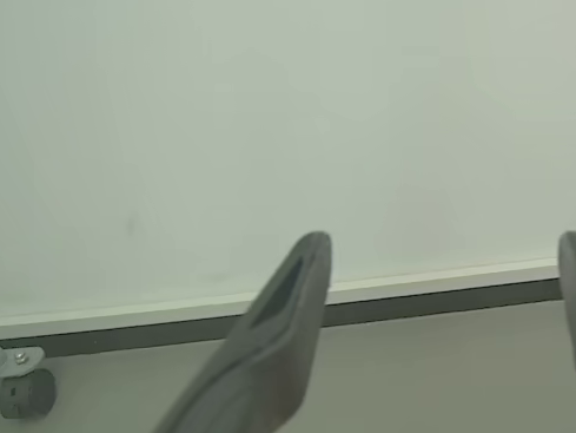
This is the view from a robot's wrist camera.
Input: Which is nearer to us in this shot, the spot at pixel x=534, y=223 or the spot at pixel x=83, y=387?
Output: Weighing the spot at pixel x=534, y=223 against the spot at pixel x=83, y=387 for camera distance, the nearer is the spot at pixel x=534, y=223.
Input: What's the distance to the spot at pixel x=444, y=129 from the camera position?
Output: Measured from the camera, the spot at pixel x=444, y=129 is 60.8 cm away.
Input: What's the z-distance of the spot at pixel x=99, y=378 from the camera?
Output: The spot at pixel x=99, y=378 is at a depth of 78.0 cm.
